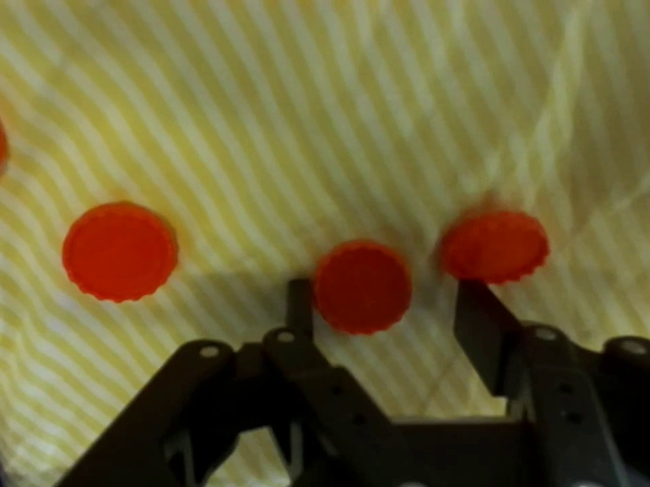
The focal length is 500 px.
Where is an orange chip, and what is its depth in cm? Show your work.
Pixel: (362, 290)
Edge pixels: (313, 287), (412, 287)
Size in the image = 412 - 313 = 99 px
Actual size ≈ 3.2 cm
Depth = focal length * actual size / size in the image = 500 * 3.2 / 99 = 16.2 cm
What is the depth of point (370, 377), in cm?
17.9
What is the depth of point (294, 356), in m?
0.117
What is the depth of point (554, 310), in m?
0.170
